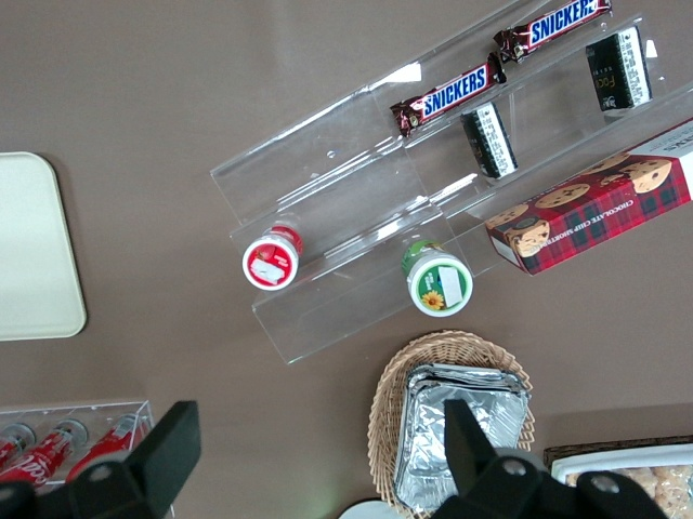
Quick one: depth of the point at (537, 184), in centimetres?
Somewhere near 57 cm.

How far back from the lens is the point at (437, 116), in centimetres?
Estimated at 48 cm.

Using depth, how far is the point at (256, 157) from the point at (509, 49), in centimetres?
Roughly 32 cm in a straight line.

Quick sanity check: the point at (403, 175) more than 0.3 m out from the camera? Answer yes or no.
yes

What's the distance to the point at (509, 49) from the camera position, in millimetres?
Around 478 mm.

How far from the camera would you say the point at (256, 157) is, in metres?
Its depth is about 0.56 m.

